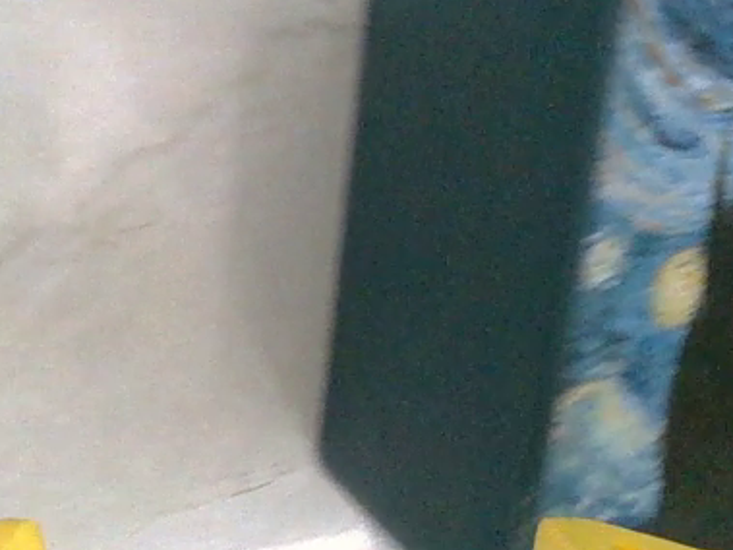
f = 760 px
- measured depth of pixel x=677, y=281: 11.4 cm
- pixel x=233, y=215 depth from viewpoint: 15.8 cm
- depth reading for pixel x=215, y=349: 16.2 cm
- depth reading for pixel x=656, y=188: 10.8 cm
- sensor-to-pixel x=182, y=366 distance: 16.0 cm
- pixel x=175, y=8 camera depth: 14.4 cm
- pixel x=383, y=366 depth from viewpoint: 15.0 cm
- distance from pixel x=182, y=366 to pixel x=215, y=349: 0.8 cm
